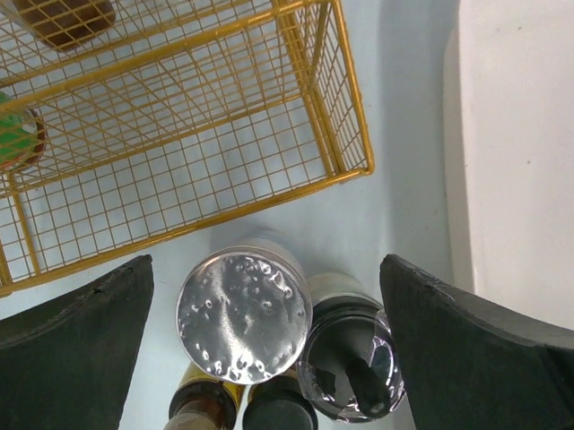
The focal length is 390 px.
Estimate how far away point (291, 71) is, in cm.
30.1
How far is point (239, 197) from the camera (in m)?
0.309
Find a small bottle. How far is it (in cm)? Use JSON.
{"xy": [204, 403], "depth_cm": 19.4}
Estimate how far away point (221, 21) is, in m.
0.298
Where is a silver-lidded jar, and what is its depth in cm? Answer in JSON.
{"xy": [244, 302], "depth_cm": 15.9}
